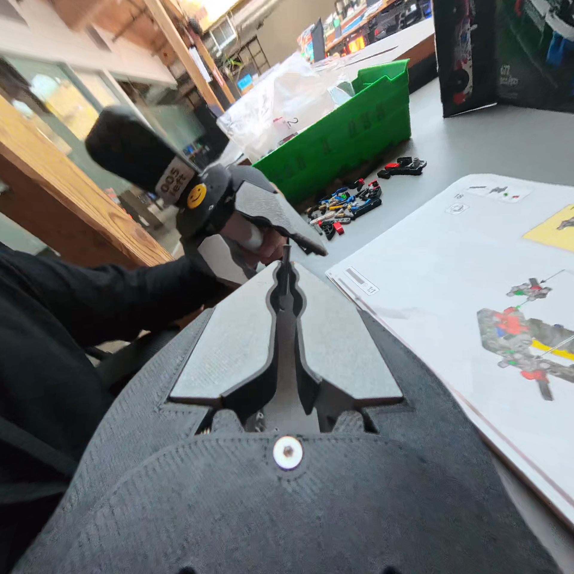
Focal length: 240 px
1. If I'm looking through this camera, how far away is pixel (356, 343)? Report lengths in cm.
About 8.1 centimetres.
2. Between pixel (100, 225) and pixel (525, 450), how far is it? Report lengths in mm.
About 957 millimetres.
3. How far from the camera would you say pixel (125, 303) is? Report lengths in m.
About 0.373 metres.
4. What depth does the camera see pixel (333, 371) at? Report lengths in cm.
About 7.2 centimetres.
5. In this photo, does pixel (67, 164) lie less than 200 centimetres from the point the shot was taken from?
Yes.
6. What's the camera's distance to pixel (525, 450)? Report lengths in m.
About 0.108 metres.
